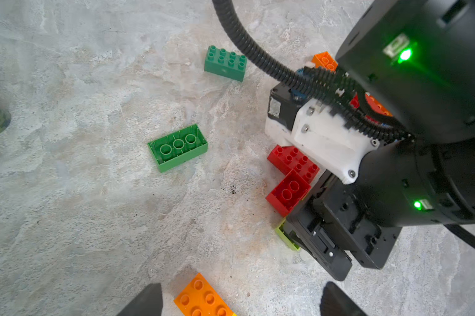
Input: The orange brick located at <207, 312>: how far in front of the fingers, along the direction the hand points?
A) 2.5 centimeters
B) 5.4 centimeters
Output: B
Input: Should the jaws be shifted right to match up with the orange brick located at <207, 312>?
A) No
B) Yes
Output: A
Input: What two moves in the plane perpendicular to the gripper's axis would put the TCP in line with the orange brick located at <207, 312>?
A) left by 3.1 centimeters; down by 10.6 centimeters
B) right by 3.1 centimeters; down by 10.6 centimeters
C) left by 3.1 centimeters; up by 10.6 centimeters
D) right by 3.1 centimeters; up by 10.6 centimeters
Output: A
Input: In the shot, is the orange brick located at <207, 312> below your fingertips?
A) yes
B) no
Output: A
